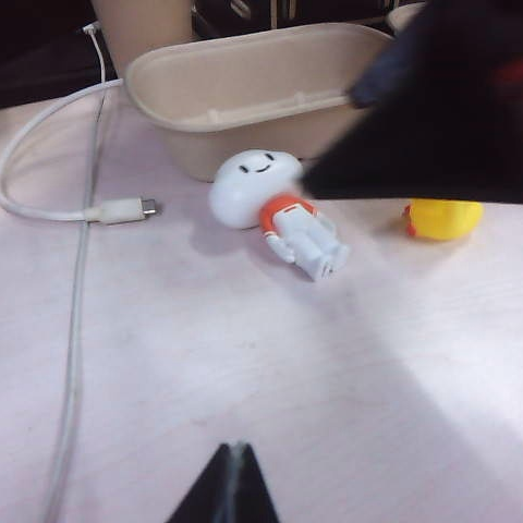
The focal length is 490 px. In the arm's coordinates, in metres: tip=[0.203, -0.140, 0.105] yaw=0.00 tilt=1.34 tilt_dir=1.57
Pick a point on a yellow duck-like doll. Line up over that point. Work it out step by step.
Yellow duck-like doll: at (433, 218)
Where the gripper would land: below the picture
Gap right in the picture ≈ 0.082 m
Gap up in the picture ≈ 0.159 m
Picture right, in the arm's axes = (cos(yaw), sin(yaw)) = (cos(0.00), sin(0.00)) = (1.000, 0.000)
Picture up, in the arm's axes = (-sin(yaw), cos(yaw)) = (0.000, 1.000)
Move = gap right * picture right + gap up * picture up = 0.082 * (1.000, 0.000) + 0.159 * (0.000, 1.000) = (0.082, 0.159) m
Goal = tip + move = (0.203, -0.140) + (0.082, 0.159) = (0.285, 0.019) m
Length of the move = sqrt(0.082^2 + 0.159^2) = 0.179 m
Already lined up (within 0.02 m)? 0.179 >= 0.02, so no
